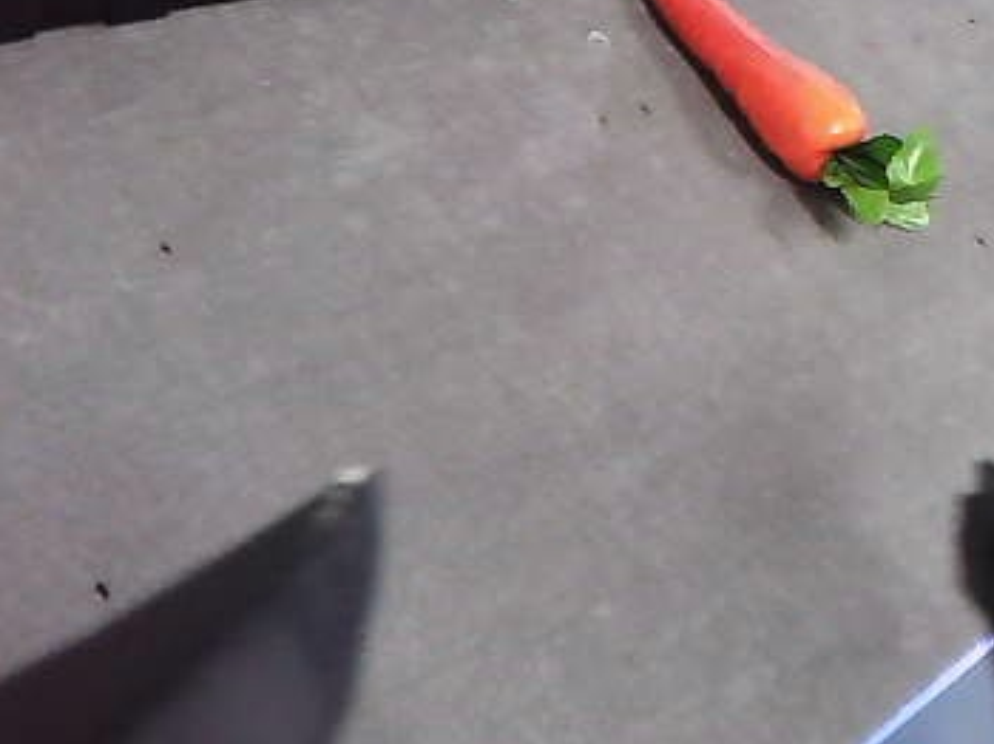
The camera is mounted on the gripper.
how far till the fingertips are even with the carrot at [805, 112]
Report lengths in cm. ~41.9 centimeters.
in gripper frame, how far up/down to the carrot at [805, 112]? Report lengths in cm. Down by 6.5 centimeters.
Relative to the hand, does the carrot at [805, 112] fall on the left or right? Right.
